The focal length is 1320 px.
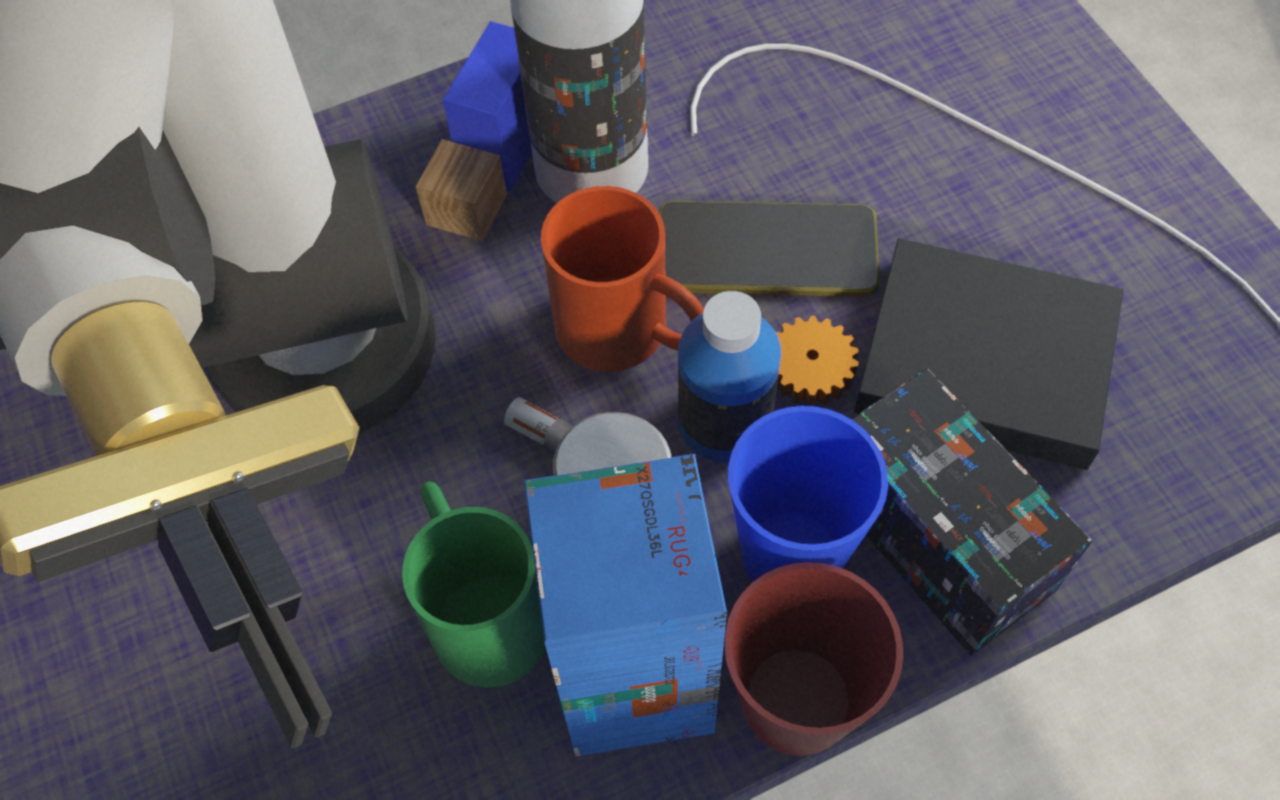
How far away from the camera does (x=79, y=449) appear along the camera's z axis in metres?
0.79

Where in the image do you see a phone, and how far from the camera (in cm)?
[772, 248], 83.8 cm

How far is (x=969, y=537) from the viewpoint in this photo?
66.8 centimetres

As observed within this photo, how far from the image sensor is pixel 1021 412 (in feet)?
2.48

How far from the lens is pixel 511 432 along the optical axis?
2.585 ft

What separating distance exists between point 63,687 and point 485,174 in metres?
0.39

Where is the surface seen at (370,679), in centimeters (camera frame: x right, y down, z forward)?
(-14.7, 15.2, 71.7)

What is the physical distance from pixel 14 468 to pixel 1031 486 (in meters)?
0.58

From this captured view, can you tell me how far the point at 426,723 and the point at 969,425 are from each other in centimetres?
33.1

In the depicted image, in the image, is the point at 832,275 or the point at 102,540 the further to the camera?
the point at 832,275

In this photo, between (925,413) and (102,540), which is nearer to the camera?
(102,540)

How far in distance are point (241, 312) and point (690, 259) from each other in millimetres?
285

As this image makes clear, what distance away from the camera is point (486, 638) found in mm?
645

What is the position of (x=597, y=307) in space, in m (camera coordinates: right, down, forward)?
(-0.024, -0.052, 0.743)

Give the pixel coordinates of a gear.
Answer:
(815,361)

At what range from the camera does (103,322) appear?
21.29 inches

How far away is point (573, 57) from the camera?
0.74 metres

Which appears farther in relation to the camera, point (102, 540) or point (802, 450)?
point (802, 450)

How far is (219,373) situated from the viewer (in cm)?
77.2
